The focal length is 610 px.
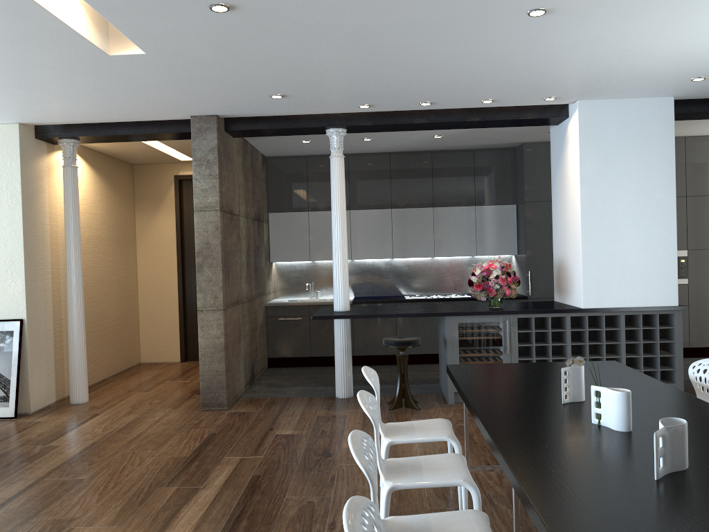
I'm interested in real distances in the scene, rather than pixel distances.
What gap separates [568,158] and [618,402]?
425cm

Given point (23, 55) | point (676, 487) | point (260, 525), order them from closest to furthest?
1. point (676, 487)
2. point (260, 525)
3. point (23, 55)

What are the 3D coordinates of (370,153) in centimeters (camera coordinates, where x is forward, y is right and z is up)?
(887, 24, 163)

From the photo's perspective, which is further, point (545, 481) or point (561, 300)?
point (561, 300)

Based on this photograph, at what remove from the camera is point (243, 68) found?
4709mm

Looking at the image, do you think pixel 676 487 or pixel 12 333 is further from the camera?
pixel 12 333

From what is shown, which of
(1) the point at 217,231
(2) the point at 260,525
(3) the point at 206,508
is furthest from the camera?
(1) the point at 217,231

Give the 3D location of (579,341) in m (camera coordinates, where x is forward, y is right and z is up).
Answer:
(6.31, 2.32, -0.77)

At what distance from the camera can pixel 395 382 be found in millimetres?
7333

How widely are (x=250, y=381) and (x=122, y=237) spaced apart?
10.00ft

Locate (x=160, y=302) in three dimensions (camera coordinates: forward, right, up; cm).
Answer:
(923, -291, -55)

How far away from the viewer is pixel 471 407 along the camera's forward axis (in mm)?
3214

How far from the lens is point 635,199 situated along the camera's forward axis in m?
6.07

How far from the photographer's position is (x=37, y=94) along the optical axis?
526 cm

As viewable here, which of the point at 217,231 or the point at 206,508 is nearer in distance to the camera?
the point at 206,508

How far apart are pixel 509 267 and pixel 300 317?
126 inches

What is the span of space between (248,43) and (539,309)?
3754mm

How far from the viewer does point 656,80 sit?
5.43 m

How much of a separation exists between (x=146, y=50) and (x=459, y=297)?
5.47 meters

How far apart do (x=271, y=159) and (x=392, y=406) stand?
4369 millimetres

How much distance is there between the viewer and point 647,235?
19.9 ft

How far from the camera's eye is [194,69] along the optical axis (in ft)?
15.4

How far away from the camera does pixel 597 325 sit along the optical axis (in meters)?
6.32
